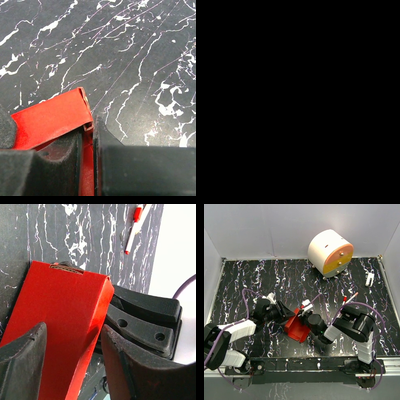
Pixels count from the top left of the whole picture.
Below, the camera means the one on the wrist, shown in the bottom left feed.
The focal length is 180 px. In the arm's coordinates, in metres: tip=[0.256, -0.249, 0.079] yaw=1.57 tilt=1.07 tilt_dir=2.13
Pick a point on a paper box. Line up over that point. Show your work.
Paper box: at (66, 298)
Where the gripper would land: (73, 324)
Gap right in the picture ≈ 0.004 m
Gap up in the picture ≈ 0.021 m
Picture right, in the arm's axes = (cos(yaw), sin(yaw)) = (cos(1.57), sin(1.57)) = (0.001, 1.000)
Picture up, in the arm's axes = (-sin(yaw), cos(yaw)) = (-1.000, 0.001)
Move = gap right × picture right + gap up × picture up = 0.004 × (0.001, 1.000) + 0.021 × (-1.000, 0.001) = (-0.021, 0.004) m
Target = tip + move = (0.256, -0.249) + (-0.021, 0.004) = (0.235, -0.245) m
Distance to move = √((-0.021)² + 0.004²) = 0.021 m
Lined up before moving (within 0.02 m)? 0.021 ≥ 0.02, so no
